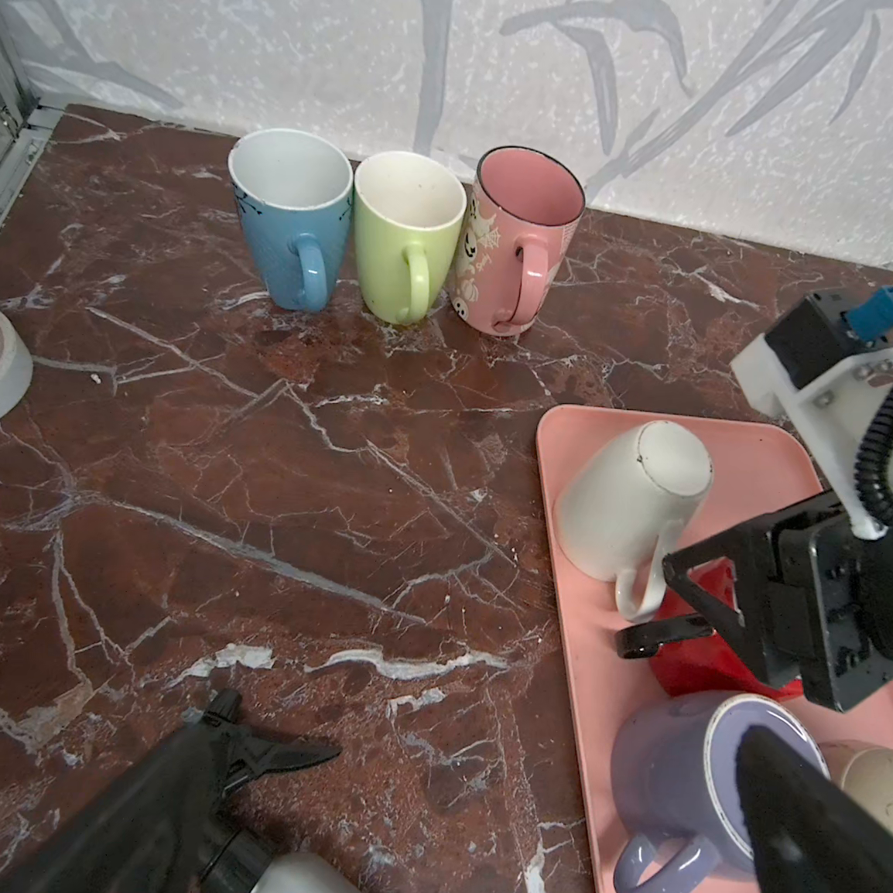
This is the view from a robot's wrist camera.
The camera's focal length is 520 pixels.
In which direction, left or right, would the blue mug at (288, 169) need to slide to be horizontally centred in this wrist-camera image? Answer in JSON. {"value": "right"}
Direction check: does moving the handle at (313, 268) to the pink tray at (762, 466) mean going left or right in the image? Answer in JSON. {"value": "right"}
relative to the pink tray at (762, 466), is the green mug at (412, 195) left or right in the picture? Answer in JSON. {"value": "left"}
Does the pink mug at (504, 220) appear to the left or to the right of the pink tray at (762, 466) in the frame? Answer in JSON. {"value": "left"}
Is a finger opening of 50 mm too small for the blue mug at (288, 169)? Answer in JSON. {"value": true}
